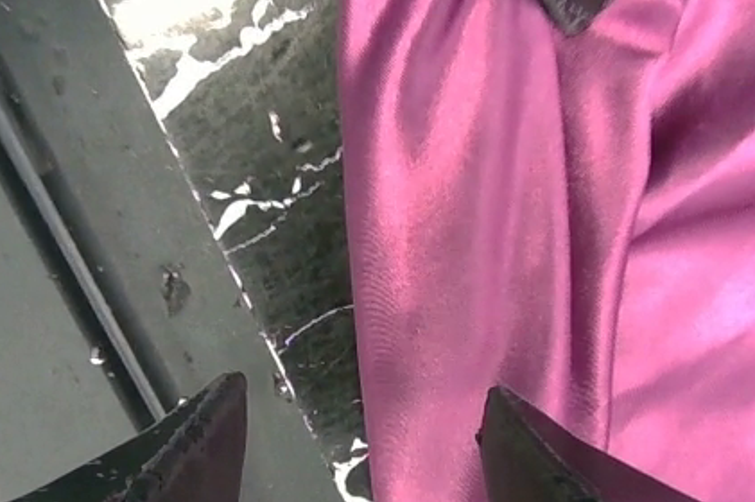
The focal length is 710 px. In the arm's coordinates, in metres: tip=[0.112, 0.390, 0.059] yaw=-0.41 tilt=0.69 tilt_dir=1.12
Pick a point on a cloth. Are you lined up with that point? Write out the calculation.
Cloth: at (650, 221)
Where the gripper would land if lowered vertically: (352, 357)
Offset right in the image ≈ 0.078 m
Offset up in the image ≈ 0.035 m
Image right, in the arm's axes = (cos(yaw), sin(yaw)) = (cos(-0.41), sin(-0.41)) = (0.917, -0.399)
Image up, in the arm's axes = (-sin(yaw), cos(yaw)) = (0.399, 0.917)
Move = offset right · image right + offset up · image up = 0.078 · (0.917, -0.399) + 0.035 · (0.399, 0.917) = (0.085, 0.001) m
Target = tip + move = (0.112, 0.390) + (0.085, 0.001) = (0.197, 0.391) m
Distance to move = √(0.085² + 0.001²) = 0.085 m
Lined up (within 0.02 m)? 0.085 ≥ 0.02, so no
